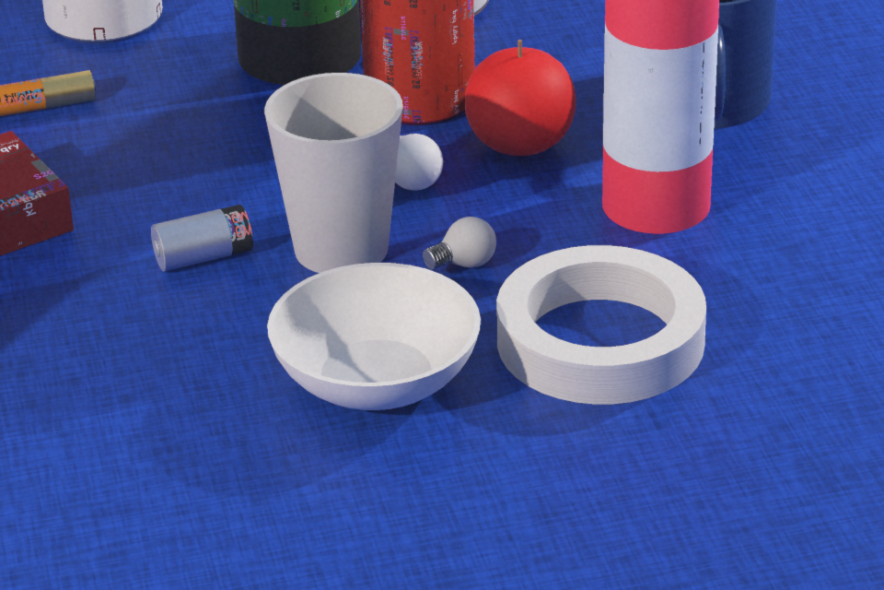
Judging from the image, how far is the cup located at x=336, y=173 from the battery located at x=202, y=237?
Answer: 0.09 m.
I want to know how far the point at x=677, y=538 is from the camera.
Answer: 1.19 m.
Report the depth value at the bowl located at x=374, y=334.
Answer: 1.32 m.
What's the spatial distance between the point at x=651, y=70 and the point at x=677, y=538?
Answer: 0.28 m.
